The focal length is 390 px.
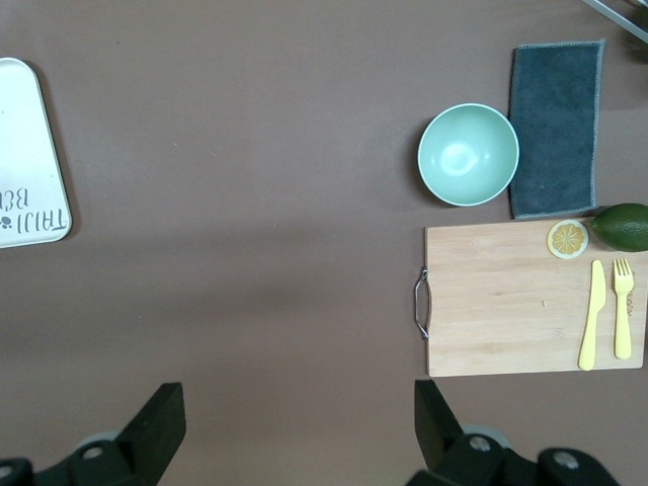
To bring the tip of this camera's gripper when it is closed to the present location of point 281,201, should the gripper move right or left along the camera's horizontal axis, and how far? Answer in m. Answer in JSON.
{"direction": "left", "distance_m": 0.055}

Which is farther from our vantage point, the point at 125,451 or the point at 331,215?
the point at 331,215

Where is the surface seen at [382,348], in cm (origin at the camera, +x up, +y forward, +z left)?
(-16.4, 61.4, -8.7)

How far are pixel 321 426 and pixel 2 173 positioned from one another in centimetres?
62.6

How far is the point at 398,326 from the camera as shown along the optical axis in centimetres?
60.8

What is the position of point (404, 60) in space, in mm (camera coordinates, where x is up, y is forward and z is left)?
(257, 544, -109)

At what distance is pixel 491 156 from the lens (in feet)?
1.783

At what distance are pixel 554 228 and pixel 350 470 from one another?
0.502 metres

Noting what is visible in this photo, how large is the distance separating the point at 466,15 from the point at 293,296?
468 millimetres

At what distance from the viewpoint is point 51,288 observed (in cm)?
60.8

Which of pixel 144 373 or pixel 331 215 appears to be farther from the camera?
pixel 144 373

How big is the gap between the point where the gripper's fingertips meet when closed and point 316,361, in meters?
0.473

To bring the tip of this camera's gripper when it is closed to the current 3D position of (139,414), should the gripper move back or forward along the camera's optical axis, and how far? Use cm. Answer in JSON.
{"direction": "back", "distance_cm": 4.1}

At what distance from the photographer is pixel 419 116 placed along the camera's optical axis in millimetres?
557

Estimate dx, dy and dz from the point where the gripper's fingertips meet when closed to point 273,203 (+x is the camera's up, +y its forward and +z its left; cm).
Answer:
(12.1, 41.7, 6.7)

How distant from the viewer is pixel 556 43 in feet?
1.764

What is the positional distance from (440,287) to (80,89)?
23.59 inches

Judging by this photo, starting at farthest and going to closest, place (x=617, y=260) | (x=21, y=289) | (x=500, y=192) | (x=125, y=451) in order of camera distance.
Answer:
(x=21, y=289), (x=617, y=260), (x=500, y=192), (x=125, y=451)

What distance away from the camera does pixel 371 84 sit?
21.68 inches

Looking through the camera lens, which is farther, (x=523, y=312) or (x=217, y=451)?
(x=217, y=451)

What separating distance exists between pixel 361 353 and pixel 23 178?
0.576m

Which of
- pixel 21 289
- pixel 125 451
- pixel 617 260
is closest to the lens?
pixel 125 451

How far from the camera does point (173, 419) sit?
0.453ft

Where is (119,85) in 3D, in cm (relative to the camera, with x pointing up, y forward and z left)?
(22.8, 55.7, 29.6)

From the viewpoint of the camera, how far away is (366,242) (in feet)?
1.930

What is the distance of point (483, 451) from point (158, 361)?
625mm

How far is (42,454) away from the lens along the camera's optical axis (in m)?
0.656
